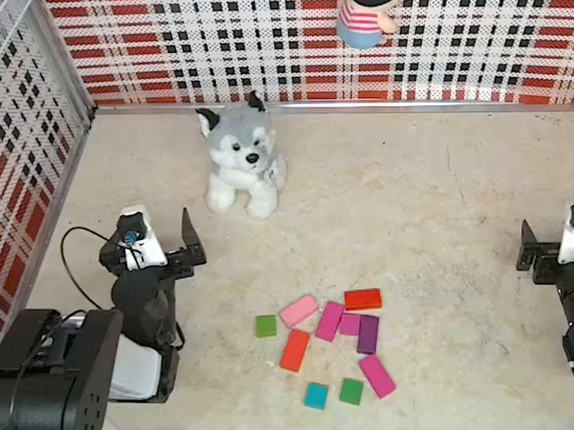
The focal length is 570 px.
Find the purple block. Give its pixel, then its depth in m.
(367, 338), 0.913 m
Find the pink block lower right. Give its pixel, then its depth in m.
(374, 369), 0.877 m
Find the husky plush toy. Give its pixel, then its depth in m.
(248, 165), 0.946 m
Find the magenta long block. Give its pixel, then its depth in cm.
(330, 318), 93.7 cm
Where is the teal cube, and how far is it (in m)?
(317, 395), 0.863 m
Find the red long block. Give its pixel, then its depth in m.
(297, 343), 0.899 m
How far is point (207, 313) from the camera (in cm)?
94.9
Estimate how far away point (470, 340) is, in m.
0.917
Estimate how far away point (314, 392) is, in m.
0.862
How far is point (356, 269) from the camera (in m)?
1.002
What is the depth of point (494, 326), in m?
0.933
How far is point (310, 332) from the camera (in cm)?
91.4
